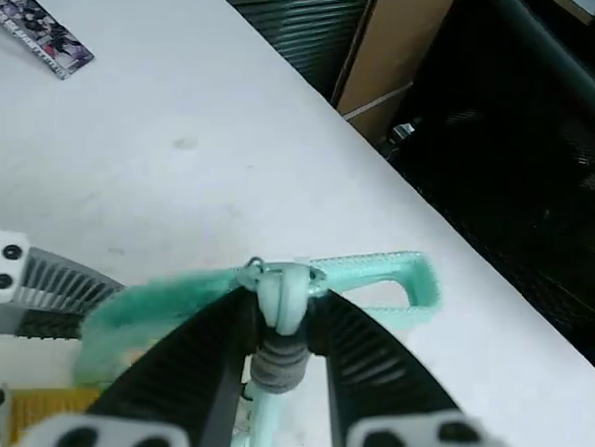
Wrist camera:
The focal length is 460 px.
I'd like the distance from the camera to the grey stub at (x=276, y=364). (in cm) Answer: ~13.8cm
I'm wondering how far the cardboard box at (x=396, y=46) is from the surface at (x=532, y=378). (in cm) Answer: ~108.9cm
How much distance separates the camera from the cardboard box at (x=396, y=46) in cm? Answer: ~131.0cm
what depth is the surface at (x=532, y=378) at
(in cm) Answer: ~44.4cm
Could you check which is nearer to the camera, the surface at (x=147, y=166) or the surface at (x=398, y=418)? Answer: the surface at (x=398, y=418)
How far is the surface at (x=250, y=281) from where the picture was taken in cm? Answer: ~13.7cm
